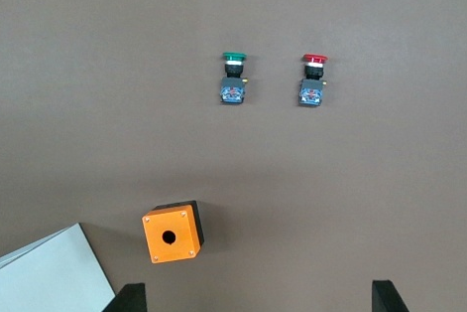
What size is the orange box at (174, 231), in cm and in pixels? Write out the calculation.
Physical size ≈ 8.5 cm
Opposite edges: (146, 238), (201, 226)
Size in pixels = √((201 - 146)² + (238 - 226)²) = 56 px
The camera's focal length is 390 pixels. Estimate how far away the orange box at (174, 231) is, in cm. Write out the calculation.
Distance from the camera = focal length × physical size / size in pixels = 390 × 8.5 / 56 = 59.2 cm
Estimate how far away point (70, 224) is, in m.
0.66
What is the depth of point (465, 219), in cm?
64.6
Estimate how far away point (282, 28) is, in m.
0.61
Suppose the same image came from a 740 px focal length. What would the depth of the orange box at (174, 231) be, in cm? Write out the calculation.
Distance from the camera = focal length × physical size / size in pixels = 740 × 8.5 / 56 = 112.3 cm
